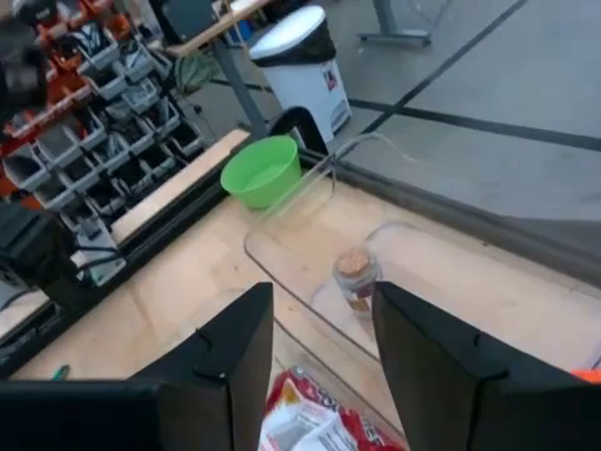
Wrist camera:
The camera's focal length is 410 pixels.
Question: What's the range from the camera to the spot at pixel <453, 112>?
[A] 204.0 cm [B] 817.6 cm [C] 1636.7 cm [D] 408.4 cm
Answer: [A] 204.0 cm

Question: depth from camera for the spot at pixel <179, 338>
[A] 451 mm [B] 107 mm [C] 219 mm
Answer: [A] 451 mm

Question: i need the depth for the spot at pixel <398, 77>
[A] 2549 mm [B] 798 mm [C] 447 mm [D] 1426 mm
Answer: [A] 2549 mm

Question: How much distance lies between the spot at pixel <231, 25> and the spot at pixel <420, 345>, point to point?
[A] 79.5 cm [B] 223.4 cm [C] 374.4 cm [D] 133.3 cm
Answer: [B] 223.4 cm

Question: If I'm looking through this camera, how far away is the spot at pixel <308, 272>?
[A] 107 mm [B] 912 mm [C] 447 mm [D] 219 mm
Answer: [C] 447 mm

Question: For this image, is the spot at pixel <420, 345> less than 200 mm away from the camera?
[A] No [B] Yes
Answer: [B] Yes

